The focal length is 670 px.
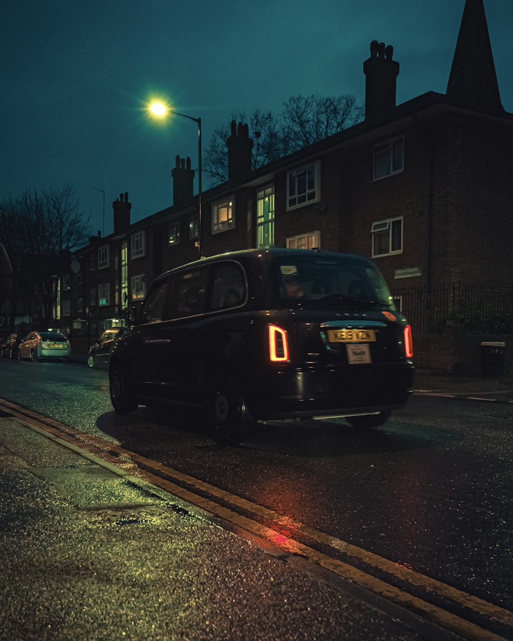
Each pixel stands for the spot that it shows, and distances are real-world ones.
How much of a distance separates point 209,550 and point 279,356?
309 centimetres

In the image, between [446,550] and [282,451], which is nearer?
[446,550]

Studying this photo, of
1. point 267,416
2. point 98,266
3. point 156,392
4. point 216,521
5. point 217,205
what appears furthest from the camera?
point 98,266

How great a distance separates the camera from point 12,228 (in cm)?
5144

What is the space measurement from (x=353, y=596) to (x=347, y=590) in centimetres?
8

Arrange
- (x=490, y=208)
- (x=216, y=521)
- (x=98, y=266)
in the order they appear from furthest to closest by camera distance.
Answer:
(x=98, y=266), (x=490, y=208), (x=216, y=521)

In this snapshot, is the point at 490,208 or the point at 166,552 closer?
the point at 166,552

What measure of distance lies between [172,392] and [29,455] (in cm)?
205

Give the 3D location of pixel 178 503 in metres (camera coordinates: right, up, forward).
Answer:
(-0.55, -1.29, 4.73)

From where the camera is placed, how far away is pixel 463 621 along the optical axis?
2.81 meters

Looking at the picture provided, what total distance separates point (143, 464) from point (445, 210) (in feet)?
59.1

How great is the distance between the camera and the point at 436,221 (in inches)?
876

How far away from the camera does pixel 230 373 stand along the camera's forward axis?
23.1 feet

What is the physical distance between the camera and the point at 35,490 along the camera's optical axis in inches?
199

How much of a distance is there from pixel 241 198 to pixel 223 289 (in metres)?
27.5

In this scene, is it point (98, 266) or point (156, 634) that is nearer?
point (156, 634)

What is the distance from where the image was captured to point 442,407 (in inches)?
429

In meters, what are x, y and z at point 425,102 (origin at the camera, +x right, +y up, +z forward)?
(5.48, 7.07, 21.37)

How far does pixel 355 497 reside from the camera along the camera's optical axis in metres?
4.89

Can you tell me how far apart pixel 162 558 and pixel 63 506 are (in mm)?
1345

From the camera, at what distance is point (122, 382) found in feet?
31.8

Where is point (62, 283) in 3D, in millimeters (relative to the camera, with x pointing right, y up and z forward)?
(-18742, 3626, 64371)

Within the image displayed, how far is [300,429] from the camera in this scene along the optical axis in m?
8.38
